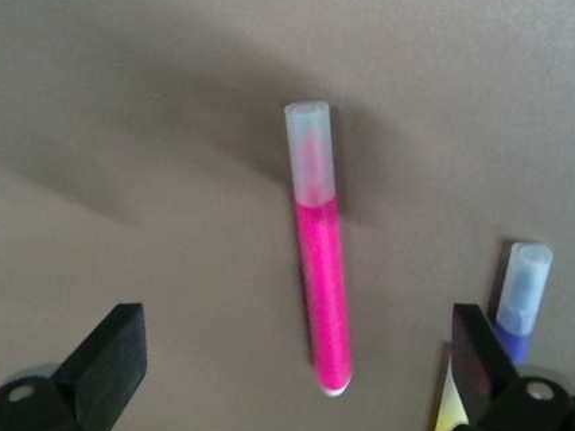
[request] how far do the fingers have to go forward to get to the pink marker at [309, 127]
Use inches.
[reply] Looks like 0.9in.
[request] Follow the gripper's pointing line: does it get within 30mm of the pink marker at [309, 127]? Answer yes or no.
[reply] No
